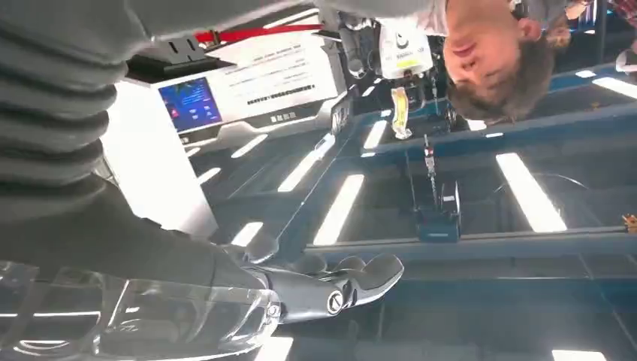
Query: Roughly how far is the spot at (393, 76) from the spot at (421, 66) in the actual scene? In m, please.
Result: 0.18 metres.
